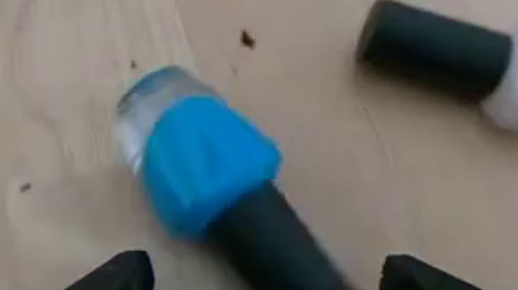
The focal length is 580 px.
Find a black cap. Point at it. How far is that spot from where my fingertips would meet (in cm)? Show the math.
Where the fingertips would meet: at (258, 276), depth ≈ 10.9 cm
Black cap: at (436, 49), depth ≈ 13.3 cm
Forward = object depth − fingertip depth = 13.3 − 10.9 = 2.4 cm
Right of the fingertips ≈ 4.3 cm
Down from the fingertips ≈ -4.8 cm
Straight-line distance = √(forward² + right² + down²) = √(2.4² + 4.3² + (-4.8)²) = 6.9 cm
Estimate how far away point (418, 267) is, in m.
0.096
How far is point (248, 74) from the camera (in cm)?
14.0
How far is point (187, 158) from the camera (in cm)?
10.9
